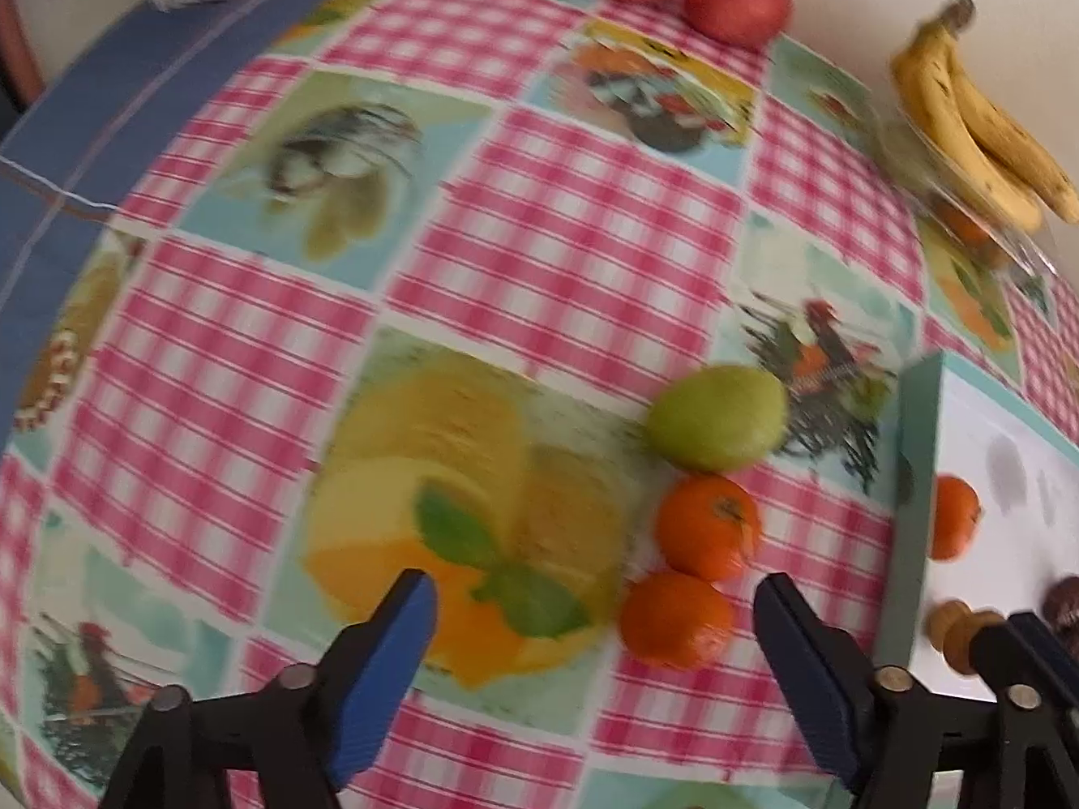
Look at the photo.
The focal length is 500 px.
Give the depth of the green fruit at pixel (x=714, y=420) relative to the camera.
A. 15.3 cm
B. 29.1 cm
A
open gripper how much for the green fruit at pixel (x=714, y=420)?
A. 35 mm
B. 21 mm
A
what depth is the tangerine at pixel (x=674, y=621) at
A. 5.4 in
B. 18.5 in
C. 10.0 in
A
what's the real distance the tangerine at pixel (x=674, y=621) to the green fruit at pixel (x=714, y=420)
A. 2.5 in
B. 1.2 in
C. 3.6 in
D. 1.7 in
A
